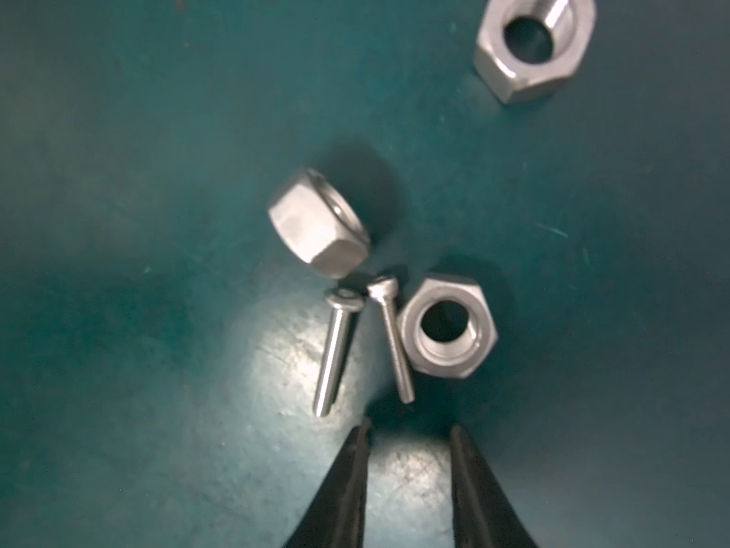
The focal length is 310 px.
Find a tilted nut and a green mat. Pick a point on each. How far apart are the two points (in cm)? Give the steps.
Tilted nut: at (321, 222), depth ≈ 6.9 cm
Green mat: at (90, 140), depth ≈ 9.6 cm
Gap across the image ≈ 8.2 cm
Depth gap = 9.6 − 6.9 = 2.7 cm
Total distance = √(gap across the image² + depth gap²) = √(8.2² + 2.7²) = 8.6 cm
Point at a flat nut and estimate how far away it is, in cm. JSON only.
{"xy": [446, 326], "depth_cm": 9.4}
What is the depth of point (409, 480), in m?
0.10
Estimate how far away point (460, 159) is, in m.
0.09
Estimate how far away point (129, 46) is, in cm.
9.1
